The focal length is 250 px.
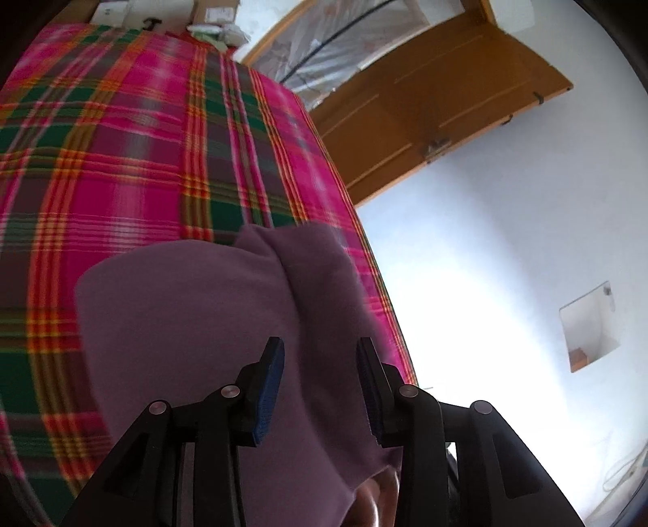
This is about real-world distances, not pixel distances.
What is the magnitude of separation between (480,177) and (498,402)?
1.37m

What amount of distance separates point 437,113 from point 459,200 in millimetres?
525

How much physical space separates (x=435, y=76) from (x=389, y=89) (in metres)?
0.34

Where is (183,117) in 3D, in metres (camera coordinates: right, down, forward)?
(-0.180, -0.207, 0.235)

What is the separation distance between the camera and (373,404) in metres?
0.08

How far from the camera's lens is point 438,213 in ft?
4.41

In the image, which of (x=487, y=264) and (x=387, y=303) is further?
(x=487, y=264)

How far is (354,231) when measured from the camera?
1.423ft

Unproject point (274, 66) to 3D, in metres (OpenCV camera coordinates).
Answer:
(-0.344, -1.494, 1.265)

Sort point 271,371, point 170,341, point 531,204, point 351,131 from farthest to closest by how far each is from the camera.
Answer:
point 351,131, point 531,204, point 170,341, point 271,371

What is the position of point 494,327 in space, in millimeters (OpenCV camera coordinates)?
(978, 279, 1168)

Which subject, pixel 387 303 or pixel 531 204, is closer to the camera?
pixel 387 303

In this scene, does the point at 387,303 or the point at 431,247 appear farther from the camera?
the point at 431,247

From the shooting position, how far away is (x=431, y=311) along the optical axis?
4.658 ft

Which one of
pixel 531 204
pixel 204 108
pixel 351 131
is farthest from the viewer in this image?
pixel 351 131

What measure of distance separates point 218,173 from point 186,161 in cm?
4.2

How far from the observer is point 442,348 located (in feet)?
4.54

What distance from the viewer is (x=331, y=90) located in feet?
5.36

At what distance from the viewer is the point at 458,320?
4.305 feet

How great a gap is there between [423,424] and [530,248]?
4.782 feet

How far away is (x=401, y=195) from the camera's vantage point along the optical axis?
4.857 feet

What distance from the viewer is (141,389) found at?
97 mm

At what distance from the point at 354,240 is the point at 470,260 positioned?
3.730 feet
